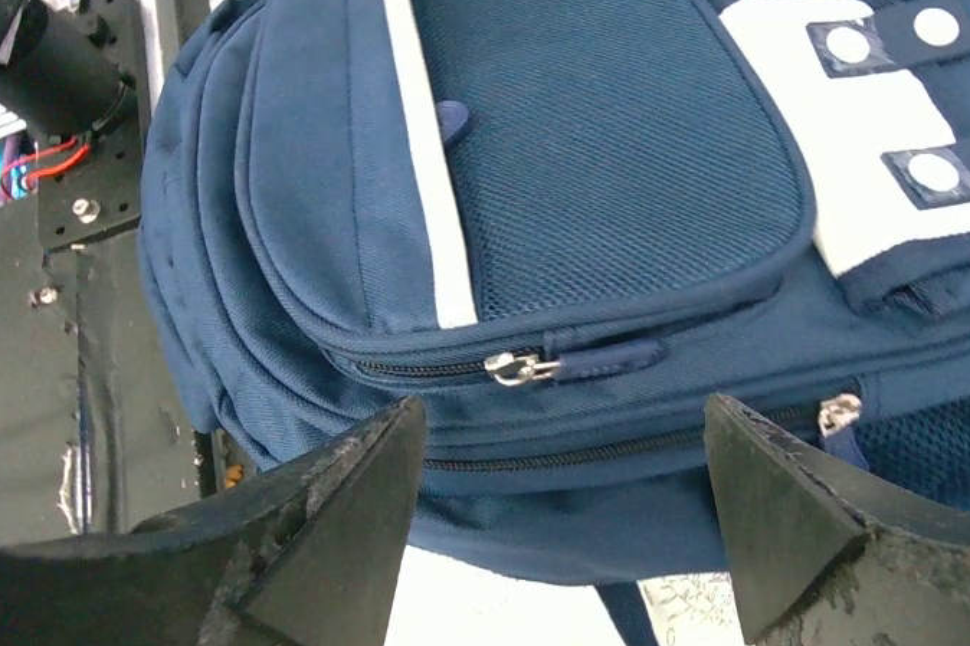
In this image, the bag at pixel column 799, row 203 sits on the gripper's right.
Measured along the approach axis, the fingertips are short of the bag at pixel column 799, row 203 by 0.056 m.
